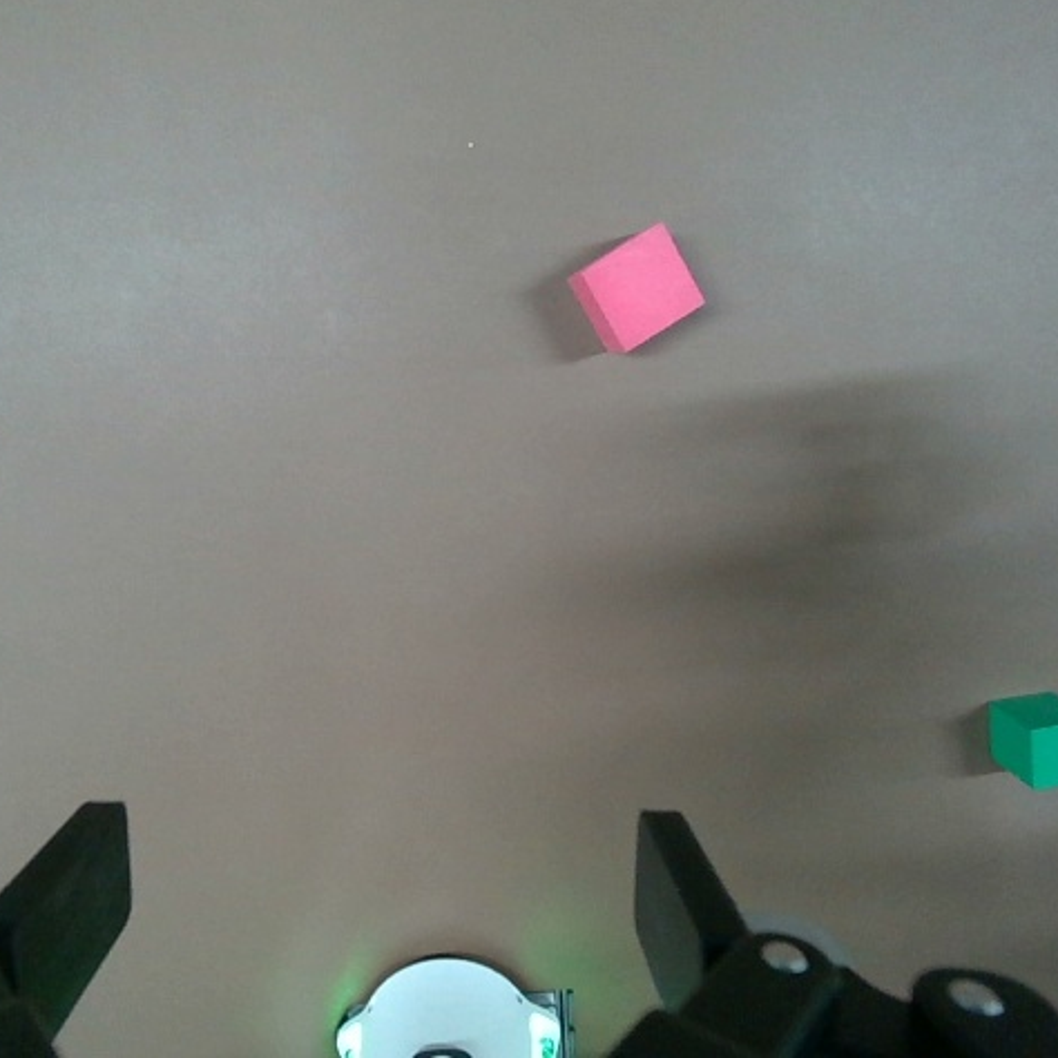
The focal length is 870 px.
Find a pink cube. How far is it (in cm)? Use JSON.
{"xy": [632, 293], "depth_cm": 54.7}
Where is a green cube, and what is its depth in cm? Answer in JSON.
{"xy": [1043, 735], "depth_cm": 62.0}
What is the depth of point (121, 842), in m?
0.15
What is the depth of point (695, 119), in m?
0.58
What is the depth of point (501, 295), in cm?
60.5
